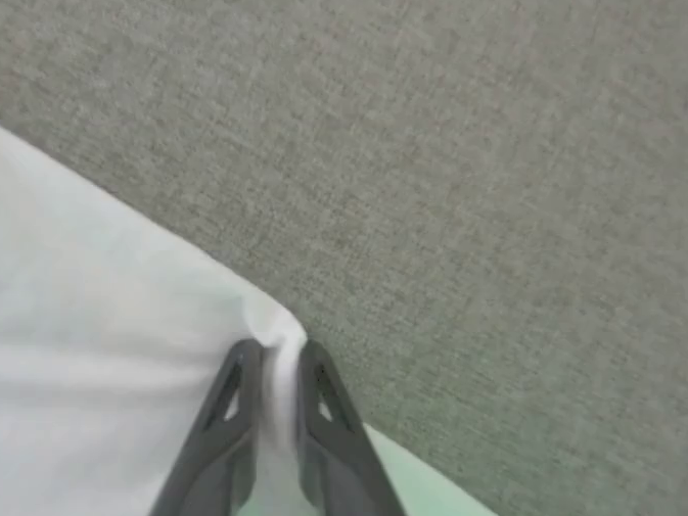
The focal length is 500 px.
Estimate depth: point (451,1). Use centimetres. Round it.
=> 11cm
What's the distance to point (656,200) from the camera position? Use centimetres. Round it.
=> 12cm
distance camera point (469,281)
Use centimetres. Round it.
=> 10cm
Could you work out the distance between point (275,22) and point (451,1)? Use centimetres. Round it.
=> 4cm
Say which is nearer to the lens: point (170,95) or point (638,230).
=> point (170,95)
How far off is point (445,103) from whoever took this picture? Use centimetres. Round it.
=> 10cm
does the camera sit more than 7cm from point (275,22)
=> yes
